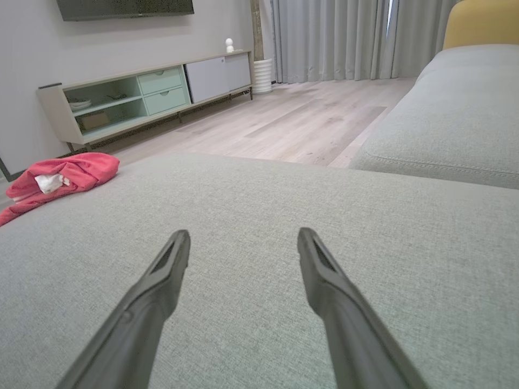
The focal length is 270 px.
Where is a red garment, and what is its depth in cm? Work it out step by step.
Location: (89, 168)
Endpoints: (33, 164), (49, 201)
Size in the image = √((49 − 33)² + (201 − 164)²) = 40 px
True size ≈ 6.7 cm
Distance = focal length × true size / size in the image = 270 × 6.7 / 40 = 45.2 cm
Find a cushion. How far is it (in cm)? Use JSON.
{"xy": [459, 253], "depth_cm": 20.7}
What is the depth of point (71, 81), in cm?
192.8
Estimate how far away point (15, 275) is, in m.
0.295
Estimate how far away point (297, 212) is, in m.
0.290
